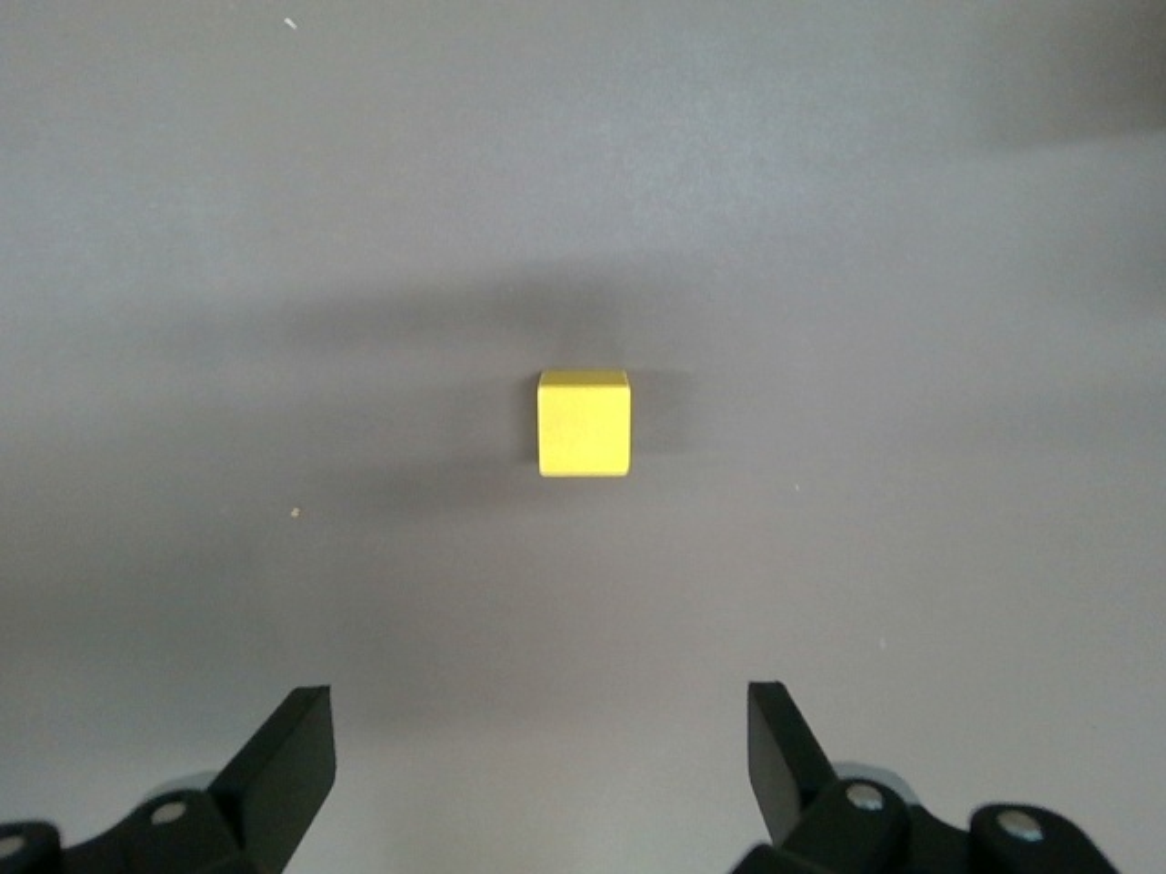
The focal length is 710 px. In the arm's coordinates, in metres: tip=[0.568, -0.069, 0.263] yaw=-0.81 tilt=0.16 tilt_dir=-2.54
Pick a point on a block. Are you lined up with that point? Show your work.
Block: at (583, 425)
Spot straight below the gripper: (573, 439)
Error right in the image ≈ 0.006 m
Error up in the image ≈ 0.008 m
Image right, in the arm's axes = (cos(yaw), sin(yaw)) = (cos(-0.81), sin(-0.81)) = (0.689, -0.724)
Image up, in the arm's axes = (-sin(yaw), cos(yaw)) = (0.724, 0.689)
Move = error right · image right + error up · image up = 0.006 · (0.689, -0.724) + 0.008 · (0.724, 0.689) = (0.010, 0.001) m
Goal = tip + move = (0.568, -0.069) + (0.010, 0.001) = (0.578, -0.068) m
Length of the move = √(0.010² + 0.001²) = 0.010 m
Lined up (within 0.02 m)? 0.010 < 0.02, so yes
